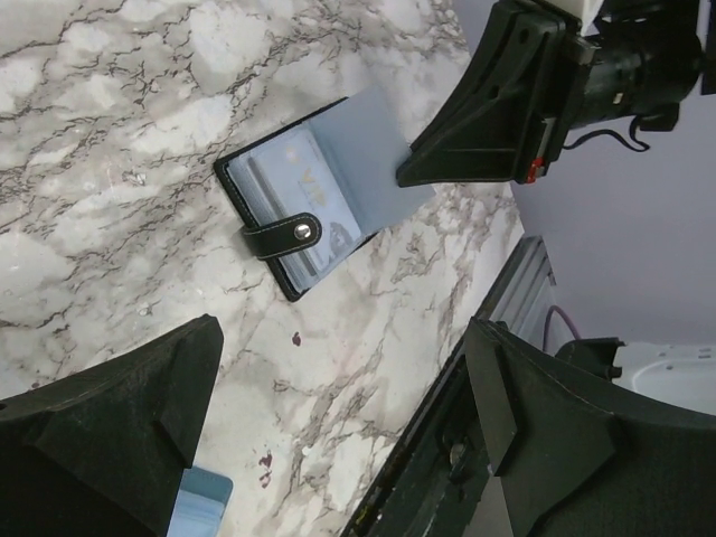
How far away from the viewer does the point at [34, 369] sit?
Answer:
around 7.4 in
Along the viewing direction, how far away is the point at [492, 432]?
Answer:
around 4.7 in
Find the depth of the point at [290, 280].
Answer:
around 11.7 in
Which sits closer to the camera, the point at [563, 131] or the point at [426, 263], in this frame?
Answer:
the point at [563, 131]
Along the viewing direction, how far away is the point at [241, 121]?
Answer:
around 11.3 in
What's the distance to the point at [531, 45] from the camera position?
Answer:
around 9.4 in
